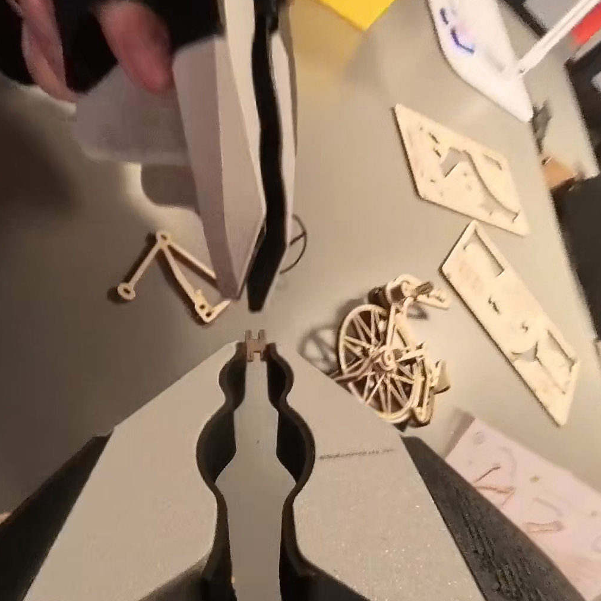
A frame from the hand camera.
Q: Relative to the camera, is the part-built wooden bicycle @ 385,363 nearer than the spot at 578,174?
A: Yes
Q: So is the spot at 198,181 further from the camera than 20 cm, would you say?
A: No
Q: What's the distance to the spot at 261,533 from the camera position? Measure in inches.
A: 7.7 in
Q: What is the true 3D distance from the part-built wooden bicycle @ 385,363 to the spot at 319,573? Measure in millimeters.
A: 208 mm
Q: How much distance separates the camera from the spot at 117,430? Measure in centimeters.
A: 9.1 cm
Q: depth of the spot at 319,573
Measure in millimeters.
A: 63 mm
